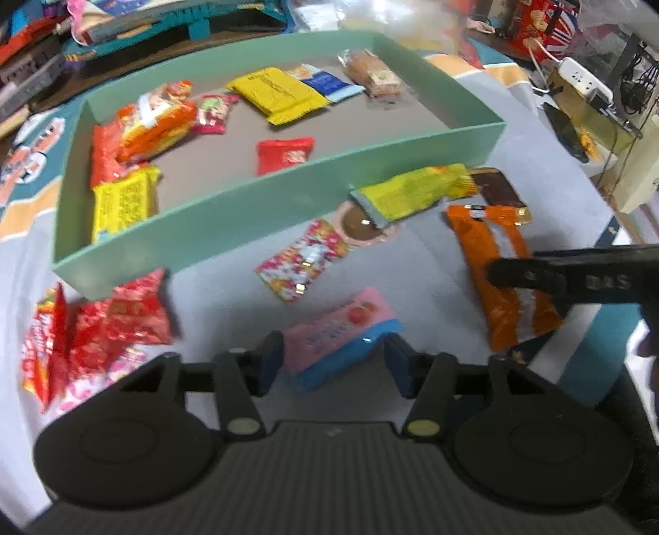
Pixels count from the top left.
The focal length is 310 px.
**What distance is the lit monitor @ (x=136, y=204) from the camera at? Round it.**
The camera can't see the lit monitor from here.

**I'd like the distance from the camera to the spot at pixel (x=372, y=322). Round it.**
~18 cm

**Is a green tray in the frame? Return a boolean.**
true

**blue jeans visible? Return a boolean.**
false

